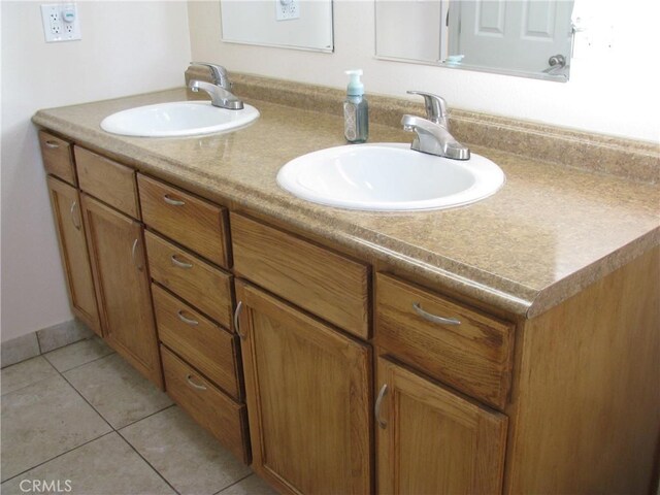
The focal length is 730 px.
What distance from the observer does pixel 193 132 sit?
5.96 feet

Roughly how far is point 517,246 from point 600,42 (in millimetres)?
528

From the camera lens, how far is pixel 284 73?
212 centimetres

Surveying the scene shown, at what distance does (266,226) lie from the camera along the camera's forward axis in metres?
1.39

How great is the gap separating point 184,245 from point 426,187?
58 centimetres

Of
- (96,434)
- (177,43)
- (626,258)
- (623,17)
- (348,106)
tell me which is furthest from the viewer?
(177,43)

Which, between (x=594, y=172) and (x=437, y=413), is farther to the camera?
(x=594, y=172)

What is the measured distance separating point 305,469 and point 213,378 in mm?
340

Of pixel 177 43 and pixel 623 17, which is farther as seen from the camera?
pixel 177 43

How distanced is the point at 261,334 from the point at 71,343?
4.08 feet

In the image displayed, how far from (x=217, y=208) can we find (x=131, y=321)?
0.72 metres

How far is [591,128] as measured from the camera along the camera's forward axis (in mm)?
1422

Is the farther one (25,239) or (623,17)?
(25,239)

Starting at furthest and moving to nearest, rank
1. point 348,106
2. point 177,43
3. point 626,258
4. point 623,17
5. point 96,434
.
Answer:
point 177,43 > point 96,434 > point 348,106 > point 623,17 > point 626,258

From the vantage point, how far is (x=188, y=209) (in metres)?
1.60

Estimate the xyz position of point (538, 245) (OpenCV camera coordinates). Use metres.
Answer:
(0.31, 0.00, 1.07)

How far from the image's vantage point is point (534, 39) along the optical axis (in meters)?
1.47

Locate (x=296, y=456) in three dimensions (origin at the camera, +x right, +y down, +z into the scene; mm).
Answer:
(-71, 442, 1539)

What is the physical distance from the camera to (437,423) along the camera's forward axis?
1155 mm

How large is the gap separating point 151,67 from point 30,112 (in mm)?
424

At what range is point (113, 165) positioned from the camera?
1.86 metres

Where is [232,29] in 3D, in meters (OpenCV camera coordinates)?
(-0.30, -0.67, 2.25)

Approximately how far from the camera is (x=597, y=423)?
1237mm
